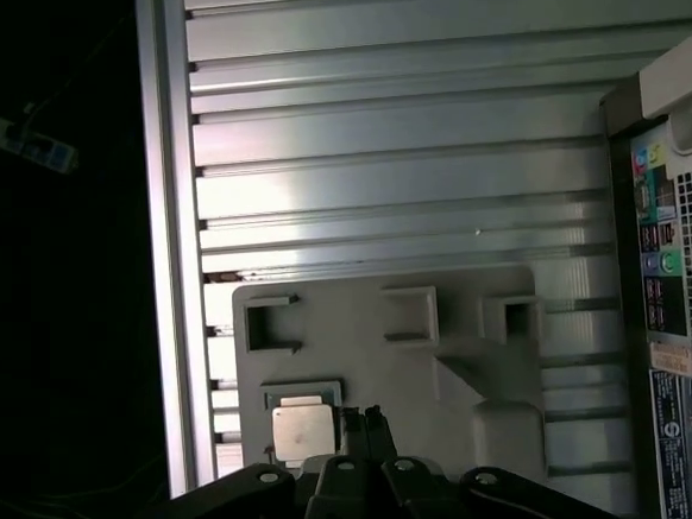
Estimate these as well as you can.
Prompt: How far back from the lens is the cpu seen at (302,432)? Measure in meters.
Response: 0.321 m

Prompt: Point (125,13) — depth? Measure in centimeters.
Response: 119.8 cm

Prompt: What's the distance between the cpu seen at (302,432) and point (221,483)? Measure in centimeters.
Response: 23.1 cm

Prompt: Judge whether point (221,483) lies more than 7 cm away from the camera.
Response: Yes

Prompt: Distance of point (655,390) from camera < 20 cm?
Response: No

